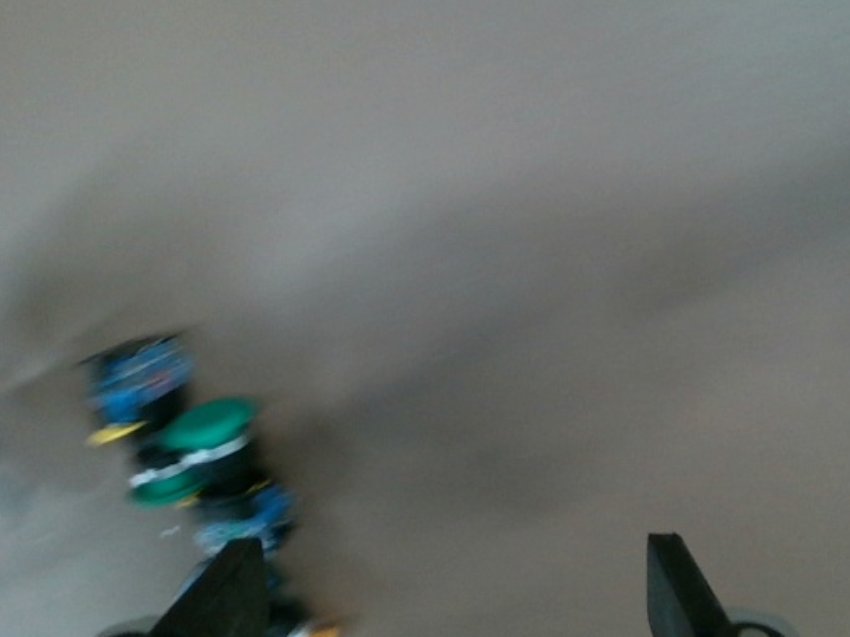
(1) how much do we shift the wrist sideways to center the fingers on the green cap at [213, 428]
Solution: 119 millimeters to the left
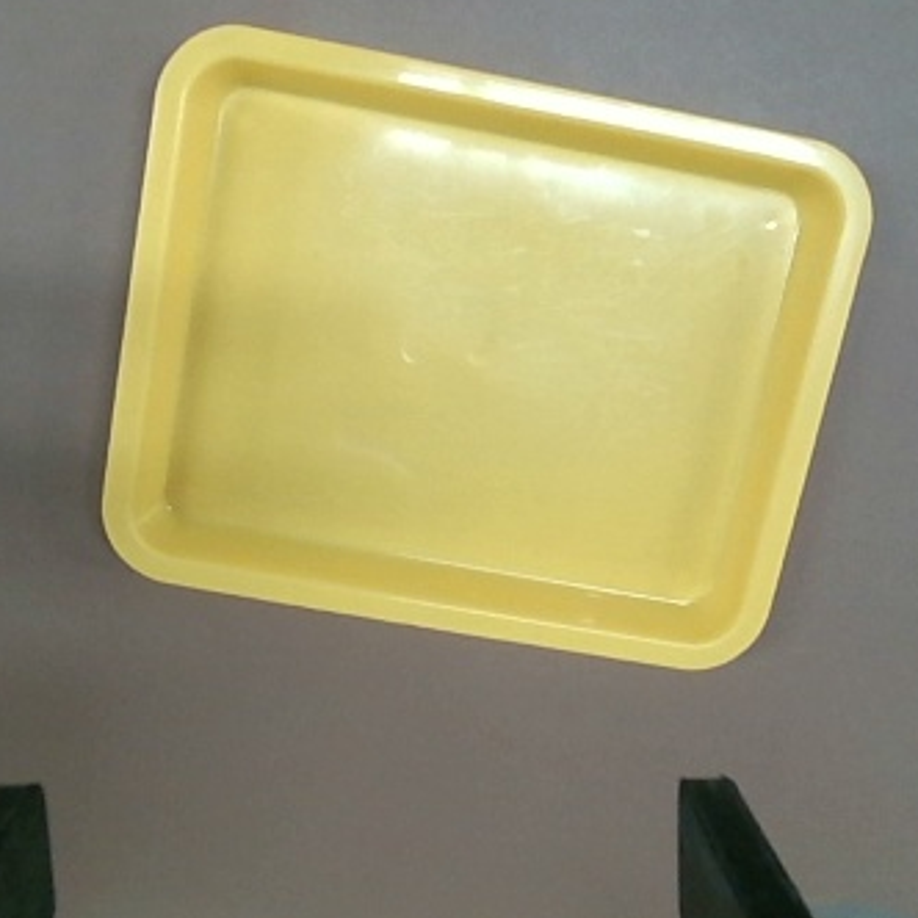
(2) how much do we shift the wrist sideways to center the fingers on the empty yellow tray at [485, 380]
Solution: 39 millimeters to the right
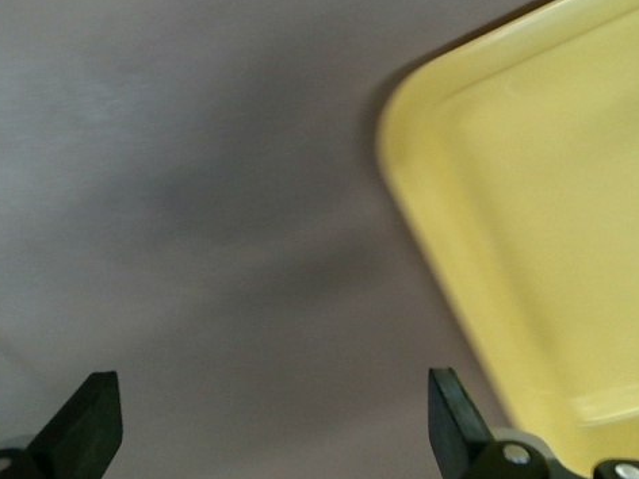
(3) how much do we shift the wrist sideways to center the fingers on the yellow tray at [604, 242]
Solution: 154 millimeters to the right
